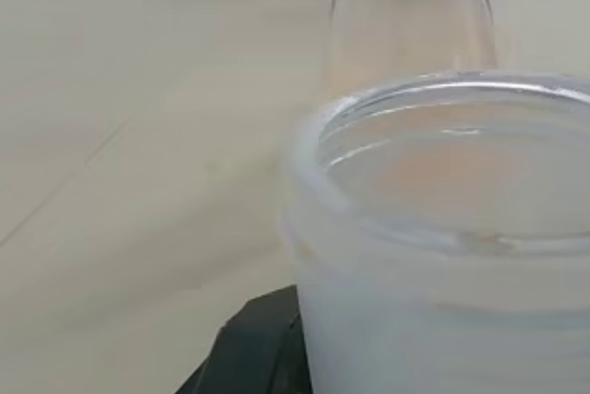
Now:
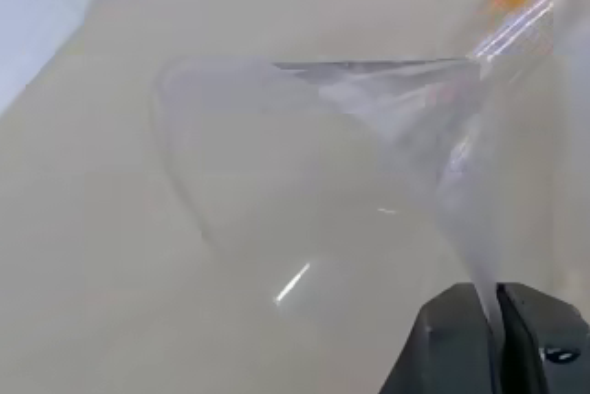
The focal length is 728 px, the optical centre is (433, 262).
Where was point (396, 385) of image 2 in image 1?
on the gripper
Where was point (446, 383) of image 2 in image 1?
on the gripper
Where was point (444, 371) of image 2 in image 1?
on the gripper
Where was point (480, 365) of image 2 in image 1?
on the gripper
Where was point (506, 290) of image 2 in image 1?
on the gripper
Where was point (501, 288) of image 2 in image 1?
on the gripper
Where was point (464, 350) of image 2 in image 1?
on the gripper
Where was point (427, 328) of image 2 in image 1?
on the gripper
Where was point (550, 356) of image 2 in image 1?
on the gripper
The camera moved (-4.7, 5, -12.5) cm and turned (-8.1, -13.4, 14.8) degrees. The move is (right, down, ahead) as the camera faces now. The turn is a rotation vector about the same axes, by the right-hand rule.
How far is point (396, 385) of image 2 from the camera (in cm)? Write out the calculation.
Match in image 1: it moves with the camera, so can't triangulate
Depth by eye ≈ 7.2 cm
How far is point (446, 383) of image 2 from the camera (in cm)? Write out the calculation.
Match in image 1: it moves with the camera, so can't triangulate
Depth by eye ≈ 7.0 cm
